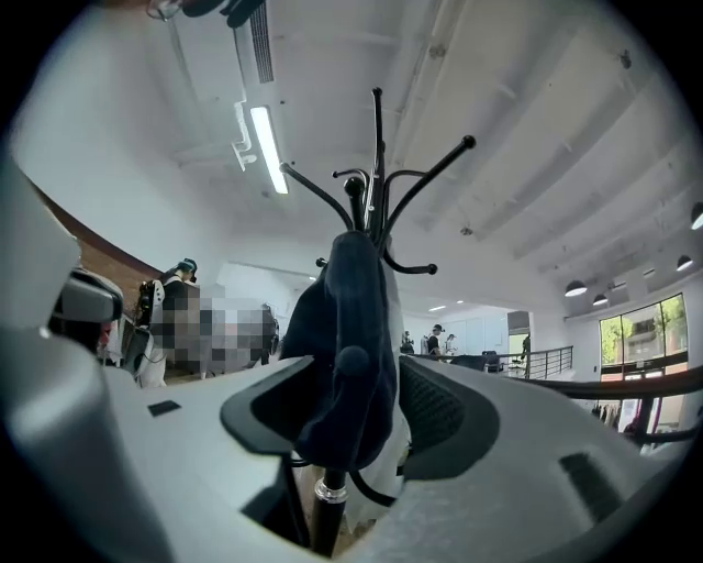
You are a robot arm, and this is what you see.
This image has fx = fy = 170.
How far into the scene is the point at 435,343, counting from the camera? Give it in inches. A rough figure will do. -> 128 in.
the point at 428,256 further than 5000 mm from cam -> No.
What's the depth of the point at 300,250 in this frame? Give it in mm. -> 3069 mm.
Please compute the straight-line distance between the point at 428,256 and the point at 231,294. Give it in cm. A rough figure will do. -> 429 cm.
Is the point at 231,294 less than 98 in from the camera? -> No.
